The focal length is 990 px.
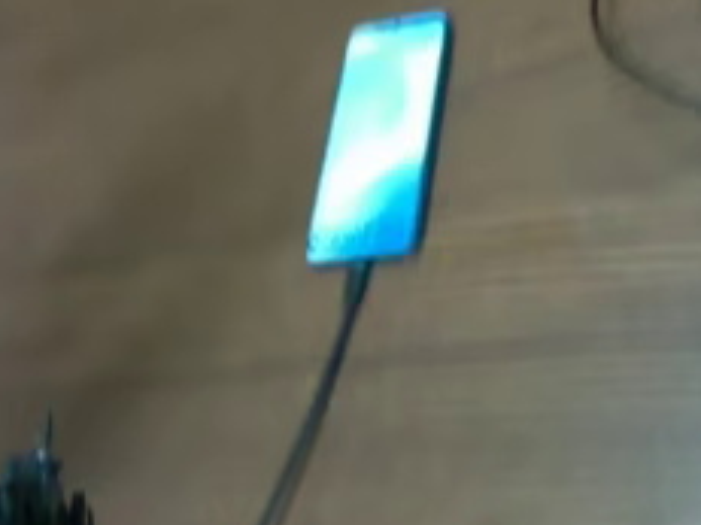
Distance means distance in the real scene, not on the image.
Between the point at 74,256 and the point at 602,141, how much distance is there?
14.83 inches

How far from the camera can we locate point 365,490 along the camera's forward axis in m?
0.516

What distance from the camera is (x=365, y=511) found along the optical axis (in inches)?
20.14

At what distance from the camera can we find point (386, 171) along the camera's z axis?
1.897 feet

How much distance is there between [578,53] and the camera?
539 mm

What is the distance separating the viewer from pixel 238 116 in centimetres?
68.2

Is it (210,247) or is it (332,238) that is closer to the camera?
(332,238)

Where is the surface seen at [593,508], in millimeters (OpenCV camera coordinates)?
(109, 111, 442)

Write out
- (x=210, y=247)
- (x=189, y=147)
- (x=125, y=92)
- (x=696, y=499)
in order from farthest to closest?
(x=125, y=92), (x=189, y=147), (x=210, y=247), (x=696, y=499)

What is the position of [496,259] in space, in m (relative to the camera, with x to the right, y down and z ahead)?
(0.077, -0.002, 0.521)

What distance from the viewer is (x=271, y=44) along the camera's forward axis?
0.693 metres

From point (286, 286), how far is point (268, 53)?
183mm

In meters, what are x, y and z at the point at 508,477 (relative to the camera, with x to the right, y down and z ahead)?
(0.075, 0.102, 0.472)

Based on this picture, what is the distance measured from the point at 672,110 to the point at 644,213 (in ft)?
0.195

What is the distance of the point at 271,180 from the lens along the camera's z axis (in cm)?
64.0

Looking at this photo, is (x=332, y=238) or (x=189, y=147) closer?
(x=332, y=238)

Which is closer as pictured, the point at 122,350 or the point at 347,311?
the point at 347,311

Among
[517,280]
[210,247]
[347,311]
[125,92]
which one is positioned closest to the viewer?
[517,280]

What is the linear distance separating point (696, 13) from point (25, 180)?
19.80 inches

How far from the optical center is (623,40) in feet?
1.725

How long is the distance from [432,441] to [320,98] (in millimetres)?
247

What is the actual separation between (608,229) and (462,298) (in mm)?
86

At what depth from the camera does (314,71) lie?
0.657 metres
